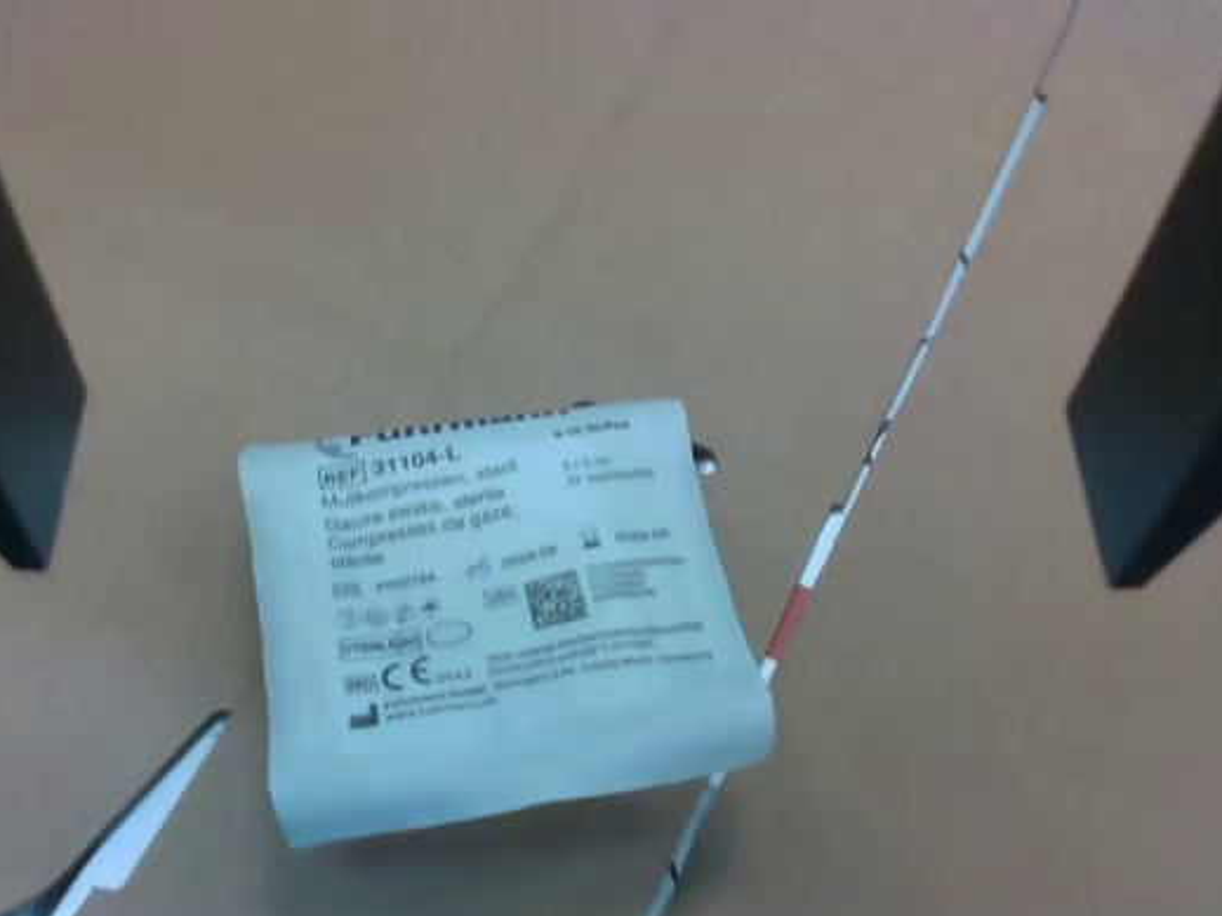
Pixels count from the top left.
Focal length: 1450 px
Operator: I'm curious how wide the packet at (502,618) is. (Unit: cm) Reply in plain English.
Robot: The packet at (502,618) is roughly 6.9 cm across.
